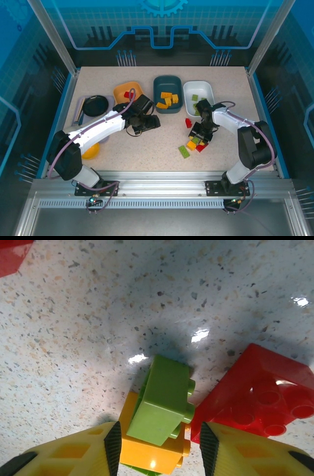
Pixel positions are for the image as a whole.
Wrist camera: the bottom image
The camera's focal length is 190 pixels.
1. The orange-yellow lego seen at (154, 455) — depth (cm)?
10.6 centimetres.
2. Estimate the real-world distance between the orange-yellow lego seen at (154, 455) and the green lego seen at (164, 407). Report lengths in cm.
4.3 centimetres.
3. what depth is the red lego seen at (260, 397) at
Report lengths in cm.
7.9 centimetres.
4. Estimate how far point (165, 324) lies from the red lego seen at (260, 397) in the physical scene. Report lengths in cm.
5.1 centimetres.
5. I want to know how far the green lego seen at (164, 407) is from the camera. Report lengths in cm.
7.9 centimetres.
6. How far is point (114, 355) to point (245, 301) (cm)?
7.0 centimetres.
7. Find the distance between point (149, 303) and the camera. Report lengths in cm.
8.5 centimetres.
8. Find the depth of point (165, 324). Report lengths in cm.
9.0 centimetres.
